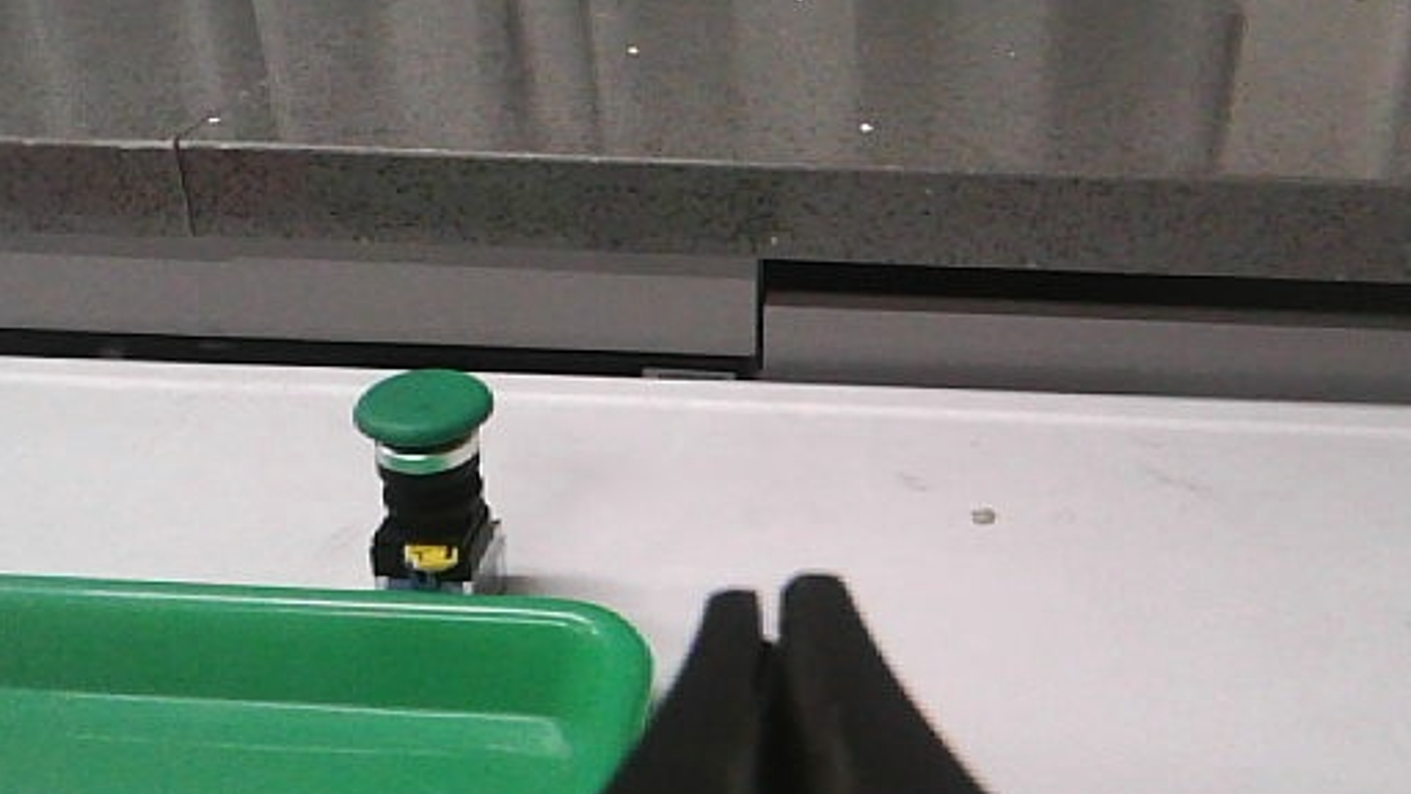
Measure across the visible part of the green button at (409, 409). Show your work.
Real span ≈ 3.7 cm
Opposite edges: (356, 409), (491, 409)
Apparent span = 491 - 356 = 135 px
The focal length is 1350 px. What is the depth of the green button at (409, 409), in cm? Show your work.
Depth = focal length * real span / apparent span = 1350 * 3.7 / 135 = 37.0 cm
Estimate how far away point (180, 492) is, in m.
0.481
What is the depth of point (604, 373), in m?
0.574
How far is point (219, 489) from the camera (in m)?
0.483
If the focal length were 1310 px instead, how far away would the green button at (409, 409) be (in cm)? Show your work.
Depth = focal length * real span / apparent span = 1310 * 3.7 / 135 = 35.9 cm
